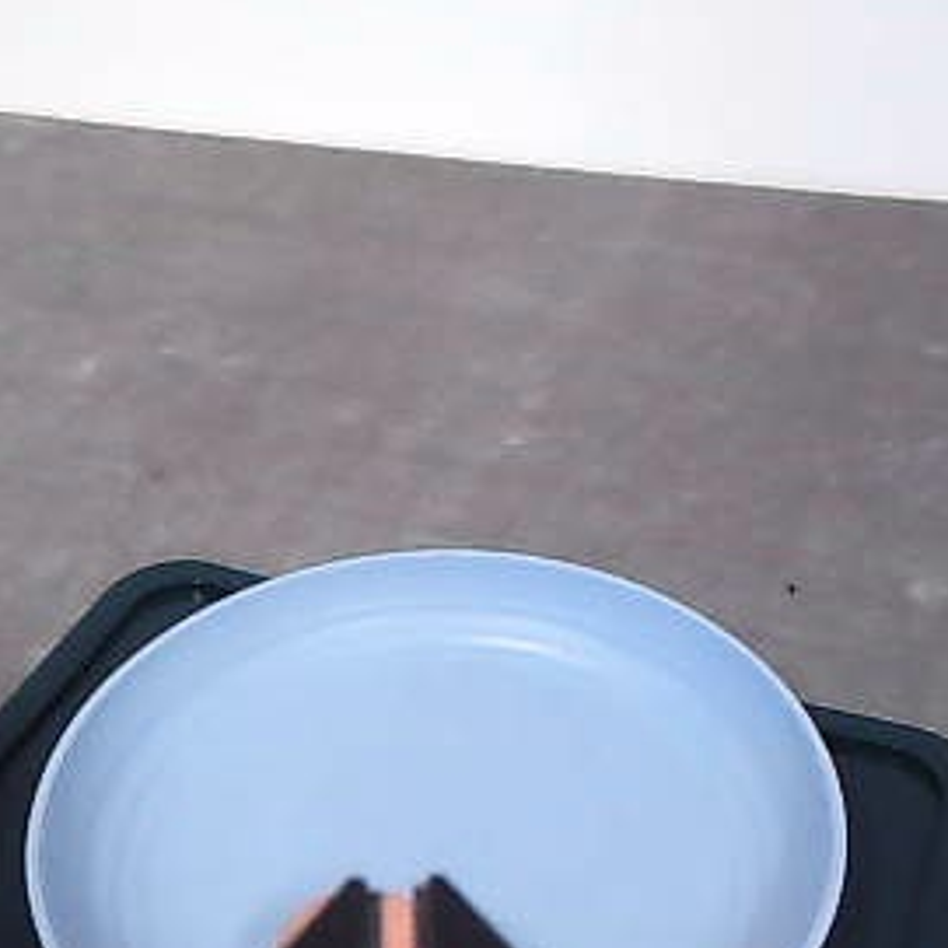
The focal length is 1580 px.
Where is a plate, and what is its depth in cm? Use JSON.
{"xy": [519, 725], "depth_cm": 44.0}
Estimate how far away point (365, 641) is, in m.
0.462
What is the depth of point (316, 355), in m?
0.633
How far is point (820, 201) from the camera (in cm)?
71.4
